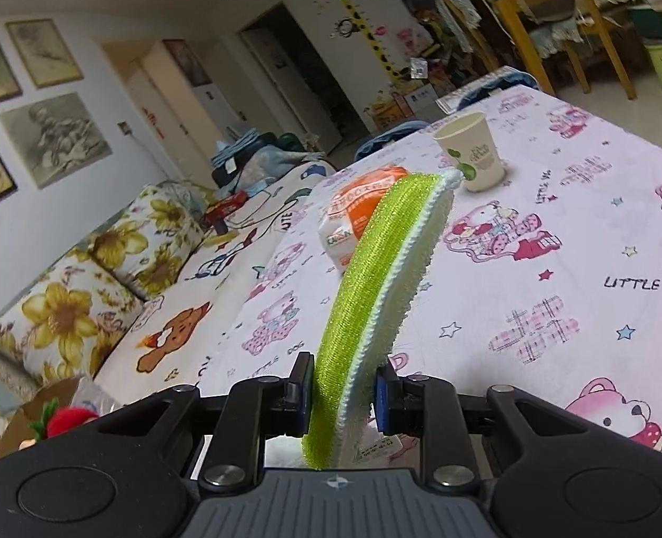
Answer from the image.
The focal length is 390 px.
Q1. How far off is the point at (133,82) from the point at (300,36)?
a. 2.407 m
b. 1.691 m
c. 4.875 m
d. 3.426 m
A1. a

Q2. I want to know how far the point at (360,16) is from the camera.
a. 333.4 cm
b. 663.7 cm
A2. a

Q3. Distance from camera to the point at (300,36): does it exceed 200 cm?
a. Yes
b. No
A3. a

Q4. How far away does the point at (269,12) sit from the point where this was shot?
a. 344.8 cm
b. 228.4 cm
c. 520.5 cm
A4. a

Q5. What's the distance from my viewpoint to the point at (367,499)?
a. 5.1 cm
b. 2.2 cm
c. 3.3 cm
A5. a

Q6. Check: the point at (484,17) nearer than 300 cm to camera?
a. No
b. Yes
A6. b

